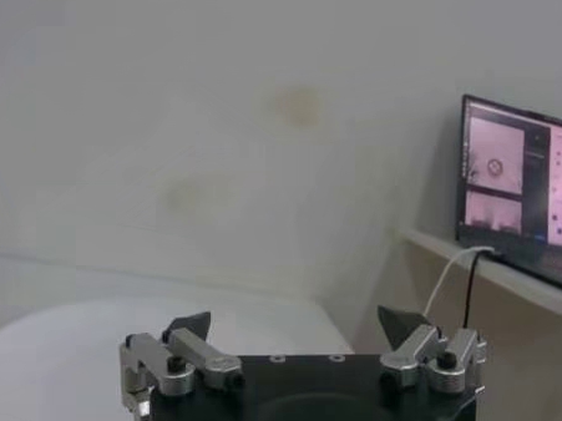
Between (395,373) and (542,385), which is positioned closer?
(395,373)

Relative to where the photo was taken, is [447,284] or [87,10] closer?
[87,10]

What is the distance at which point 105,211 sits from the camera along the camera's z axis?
0.641m

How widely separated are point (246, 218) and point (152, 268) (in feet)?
0.573

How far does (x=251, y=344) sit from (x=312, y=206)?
0.964 ft

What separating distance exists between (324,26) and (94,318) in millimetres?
551

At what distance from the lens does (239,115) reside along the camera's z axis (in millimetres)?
667

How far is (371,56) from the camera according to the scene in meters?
0.703

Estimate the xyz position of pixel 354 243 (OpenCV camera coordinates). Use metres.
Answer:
(0.134, 0.061, 0.753)

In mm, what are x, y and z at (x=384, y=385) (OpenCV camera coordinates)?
(38, 65, 150)

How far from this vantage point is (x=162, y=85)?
24.95 inches

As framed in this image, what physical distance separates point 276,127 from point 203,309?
0.314 m

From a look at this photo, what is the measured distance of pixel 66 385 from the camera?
35.1 centimetres

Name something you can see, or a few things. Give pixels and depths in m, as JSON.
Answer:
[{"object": "plate", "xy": [39, 359], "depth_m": 0.372}]

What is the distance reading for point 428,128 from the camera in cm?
75.1

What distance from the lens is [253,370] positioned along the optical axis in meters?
0.157

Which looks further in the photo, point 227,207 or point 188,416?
point 227,207

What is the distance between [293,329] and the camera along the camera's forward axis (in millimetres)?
596
